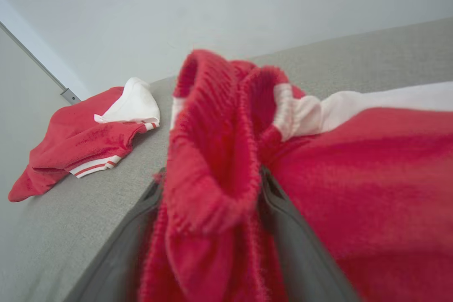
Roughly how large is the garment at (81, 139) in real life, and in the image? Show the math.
True span ≈ 19.2 cm
Opposite edges: (29, 162), (158, 107)
Apparent span = √((158 - 29)² + (162 - 107)²) = 140 px
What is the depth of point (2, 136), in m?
0.730
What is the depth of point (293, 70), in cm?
25.1
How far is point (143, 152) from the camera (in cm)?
24.2
